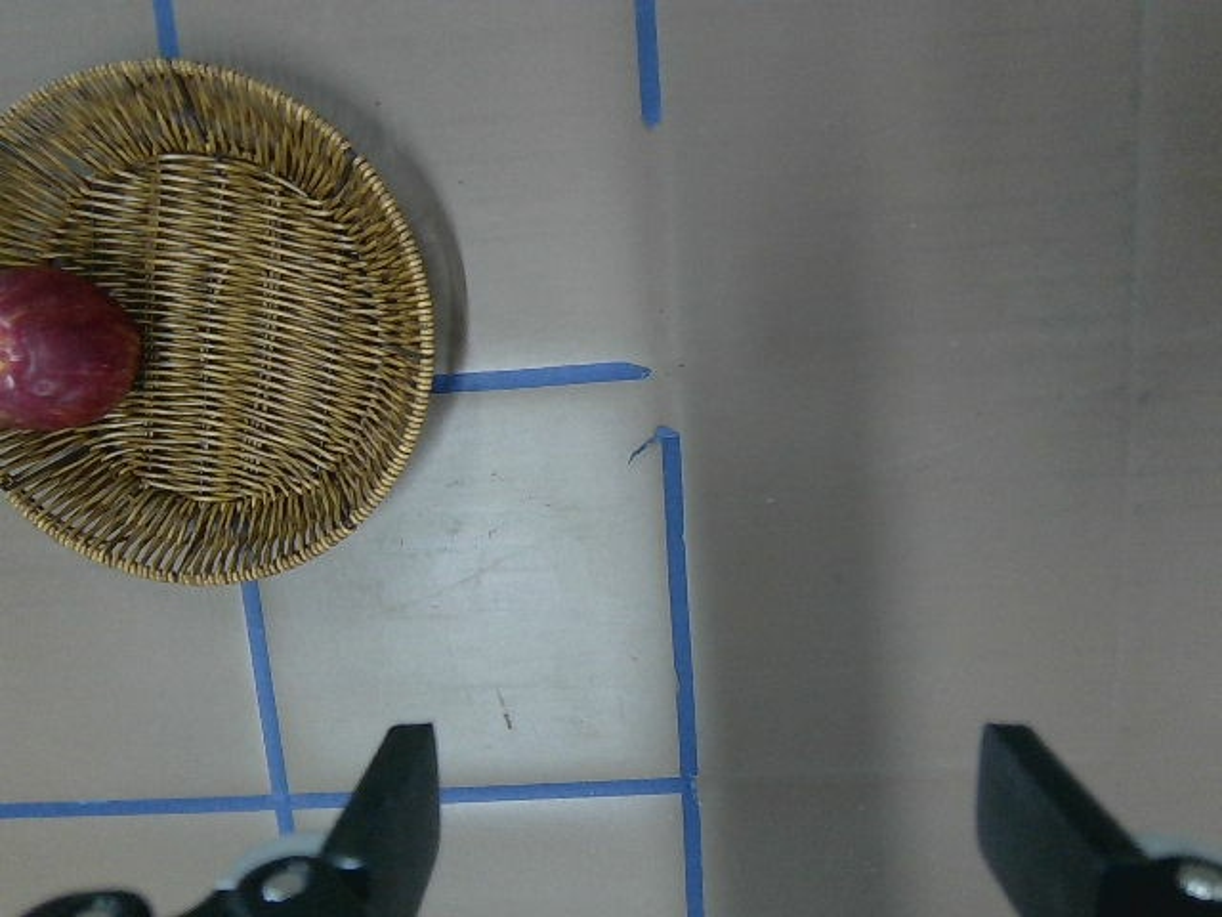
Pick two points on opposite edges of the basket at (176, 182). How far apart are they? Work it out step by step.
Real size: about 25.4 cm
Edges: (216, 67), (216, 583)
Apparent size = 583 - 67 = 516 px
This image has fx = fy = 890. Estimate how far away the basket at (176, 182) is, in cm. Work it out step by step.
Depth = focal length * real size / apparent size = 890 * 25.4 / 516 = 43.8 cm
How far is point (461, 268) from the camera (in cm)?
46.1
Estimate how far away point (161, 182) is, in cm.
45.0
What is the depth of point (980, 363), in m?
0.463
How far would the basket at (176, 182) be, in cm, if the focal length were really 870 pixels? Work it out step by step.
Depth = focal length * real size / apparent size = 870 * 25.4 / 516 = 42.8 cm
